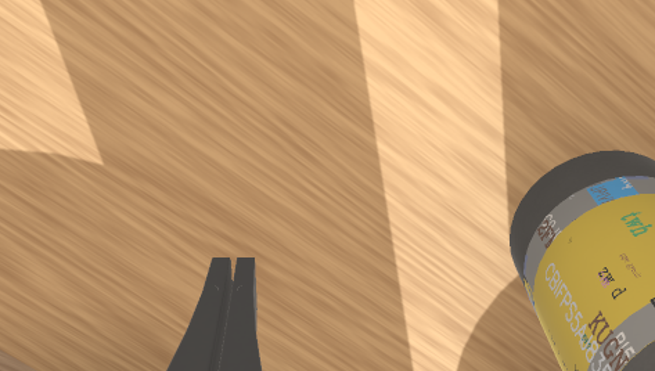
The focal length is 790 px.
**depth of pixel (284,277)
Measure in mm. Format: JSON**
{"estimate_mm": 213}

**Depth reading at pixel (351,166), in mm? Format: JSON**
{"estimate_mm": 199}

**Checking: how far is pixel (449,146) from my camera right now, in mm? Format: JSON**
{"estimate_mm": 197}

